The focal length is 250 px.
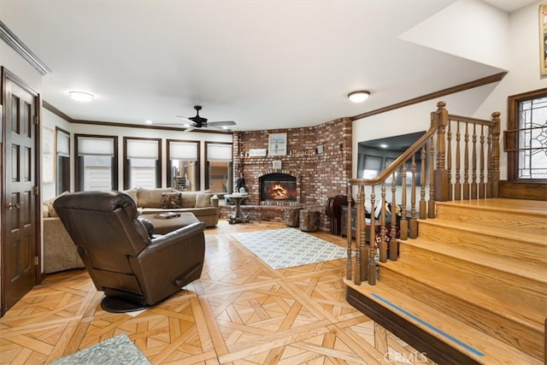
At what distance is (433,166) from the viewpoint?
2703 mm

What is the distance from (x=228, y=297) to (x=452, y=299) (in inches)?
75.0

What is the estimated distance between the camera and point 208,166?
7.15 meters

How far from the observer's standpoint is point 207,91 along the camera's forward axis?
3834 mm

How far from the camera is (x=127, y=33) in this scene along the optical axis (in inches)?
89.6

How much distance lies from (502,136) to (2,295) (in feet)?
18.0

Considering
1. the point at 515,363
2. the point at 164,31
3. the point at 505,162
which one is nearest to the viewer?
the point at 515,363

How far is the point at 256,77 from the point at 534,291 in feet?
10.7

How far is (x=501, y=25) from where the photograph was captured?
2973mm

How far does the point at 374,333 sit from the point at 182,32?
2999mm

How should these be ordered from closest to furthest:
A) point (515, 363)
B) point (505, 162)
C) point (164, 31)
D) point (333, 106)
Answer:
1. point (515, 363)
2. point (164, 31)
3. point (505, 162)
4. point (333, 106)

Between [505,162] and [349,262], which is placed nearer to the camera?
[349,262]

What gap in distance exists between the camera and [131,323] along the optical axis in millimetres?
2064

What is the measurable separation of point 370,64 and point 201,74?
2.07m

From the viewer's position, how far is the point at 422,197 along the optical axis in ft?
8.42

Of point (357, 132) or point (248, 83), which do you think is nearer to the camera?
point (248, 83)

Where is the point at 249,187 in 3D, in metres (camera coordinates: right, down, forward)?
(-0.70, 0.15, 7.17)

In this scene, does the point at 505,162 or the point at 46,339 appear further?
the point at 505,162

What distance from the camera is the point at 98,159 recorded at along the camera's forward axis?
611 centimetres

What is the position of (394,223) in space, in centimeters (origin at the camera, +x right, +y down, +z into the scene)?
(117, 40, 241)

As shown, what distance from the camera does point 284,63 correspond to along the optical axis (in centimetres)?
288

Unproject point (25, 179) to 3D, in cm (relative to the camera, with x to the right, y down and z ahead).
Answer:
(-257, -4, 259)

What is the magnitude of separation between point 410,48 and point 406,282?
225cm
